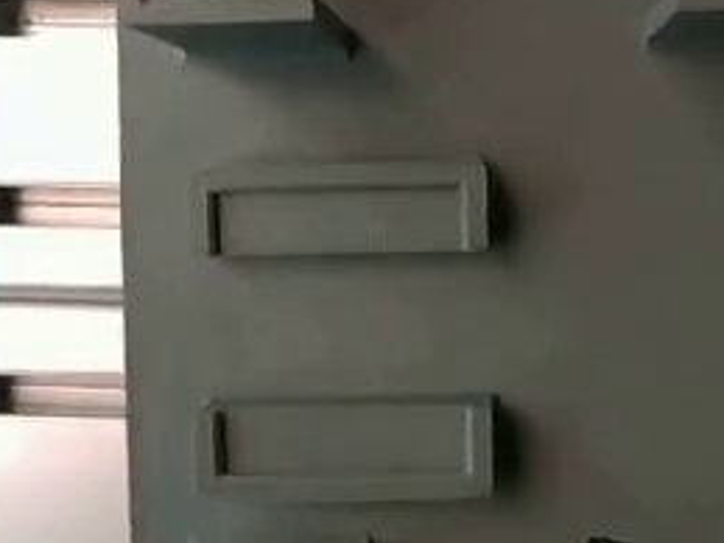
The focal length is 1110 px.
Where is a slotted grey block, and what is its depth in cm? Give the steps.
Position in the image: (378, 449)
Endpoints: (199, 450), (490, 450)
Span in the image = 490 − 199 = 291 px
Physical span ≈ 5.6 cm
Distance = focal length × physical span / span in the image = 1110 × 5.6 / 291 = 21.4 cm
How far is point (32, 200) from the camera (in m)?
0.234
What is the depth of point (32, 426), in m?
0.231
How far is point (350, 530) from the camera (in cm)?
22.4
